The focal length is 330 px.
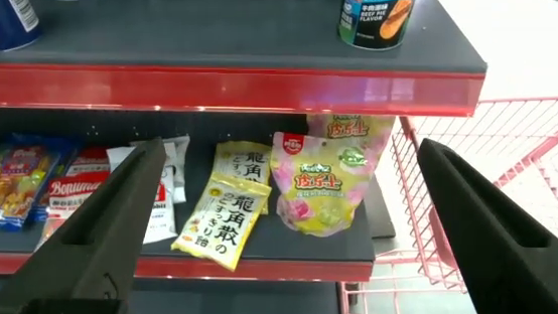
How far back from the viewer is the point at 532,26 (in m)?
2.38

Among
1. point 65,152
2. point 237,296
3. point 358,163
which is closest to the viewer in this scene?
point 358,163

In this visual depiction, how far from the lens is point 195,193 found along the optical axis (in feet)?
2.29

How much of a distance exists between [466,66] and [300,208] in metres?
0.37

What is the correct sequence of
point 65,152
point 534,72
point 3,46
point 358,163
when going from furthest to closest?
point 534,72
point 65,152
point 358,163
point 3,46

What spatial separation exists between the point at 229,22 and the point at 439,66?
21.2 centimetres

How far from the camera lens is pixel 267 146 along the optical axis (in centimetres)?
77.8

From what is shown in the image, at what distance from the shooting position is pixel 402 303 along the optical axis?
108.0 centimetres

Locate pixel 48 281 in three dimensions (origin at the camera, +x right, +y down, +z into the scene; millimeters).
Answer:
(-45, 25, 63)

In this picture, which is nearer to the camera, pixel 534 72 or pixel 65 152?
pixel 65 152

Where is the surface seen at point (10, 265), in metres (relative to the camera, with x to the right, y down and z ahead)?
(-0.518, 0.209, 0.614)

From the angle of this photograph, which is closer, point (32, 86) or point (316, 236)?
point (32, 86)

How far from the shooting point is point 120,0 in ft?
1.26

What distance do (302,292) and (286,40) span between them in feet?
2.67

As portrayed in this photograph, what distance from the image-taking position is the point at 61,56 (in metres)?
0.29

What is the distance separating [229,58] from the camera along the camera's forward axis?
0.30m

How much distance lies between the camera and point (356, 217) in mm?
682

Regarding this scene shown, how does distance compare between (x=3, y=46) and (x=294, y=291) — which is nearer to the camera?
(x=3, y=46)

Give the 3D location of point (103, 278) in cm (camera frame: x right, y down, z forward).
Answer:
(-4.0, 2.8, 7.3)

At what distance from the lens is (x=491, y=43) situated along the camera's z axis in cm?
223.3

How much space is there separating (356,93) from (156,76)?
0.18 m

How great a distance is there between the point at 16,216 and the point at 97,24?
0.50m

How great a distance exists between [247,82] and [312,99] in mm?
63
